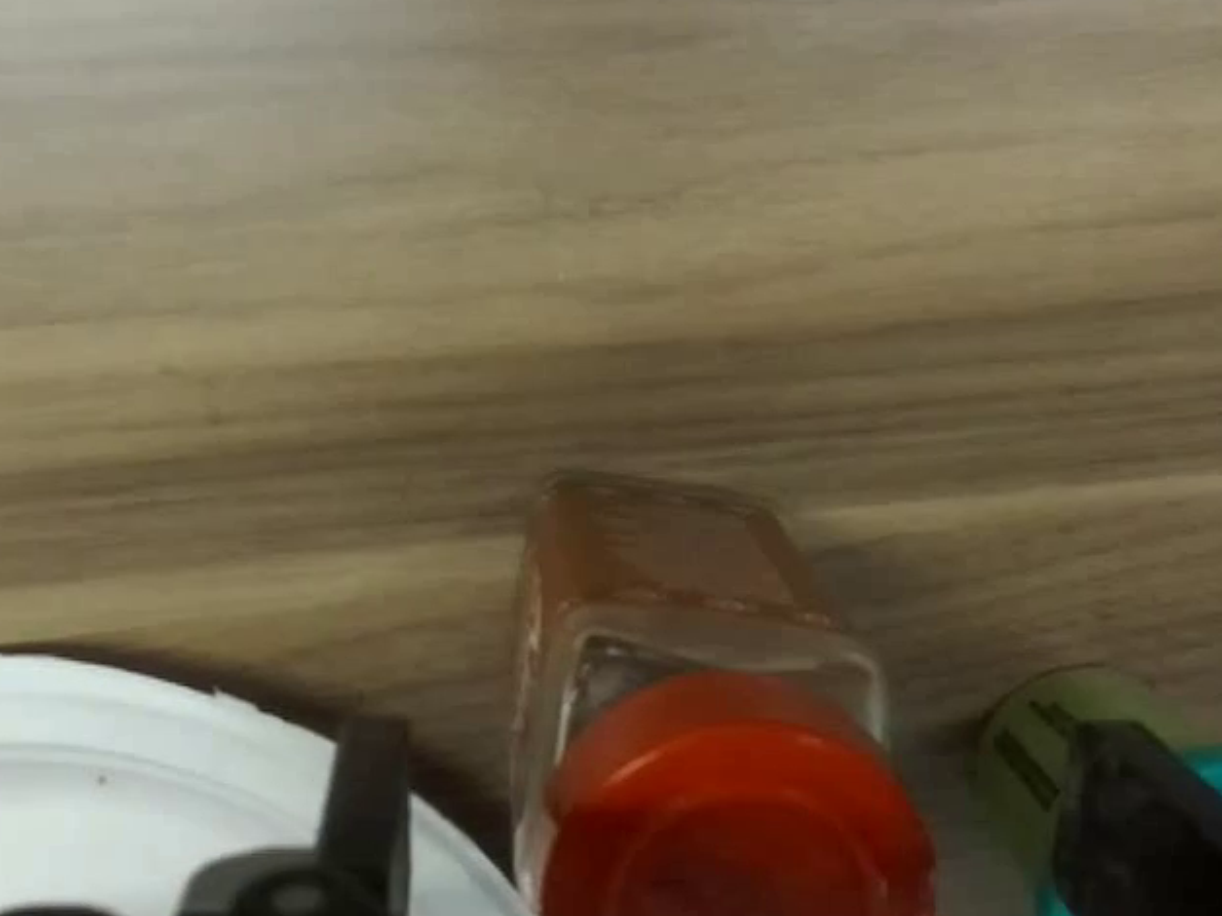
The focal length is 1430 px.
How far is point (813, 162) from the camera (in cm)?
23.2
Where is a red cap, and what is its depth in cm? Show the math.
Pixel: (733, 883)
Opposite edges: (551, 850), (932, 895)
Size in the image = sqrt((932 - 551)^2 + (895 - 850)^2) = 384 px
True size ≈ 4.2 cm
Distance from the camera = focal length * true size / size in the image = 1430 * 4.2 / 384 = 15.6 cm
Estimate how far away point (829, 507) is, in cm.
25.1
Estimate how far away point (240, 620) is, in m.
0.257
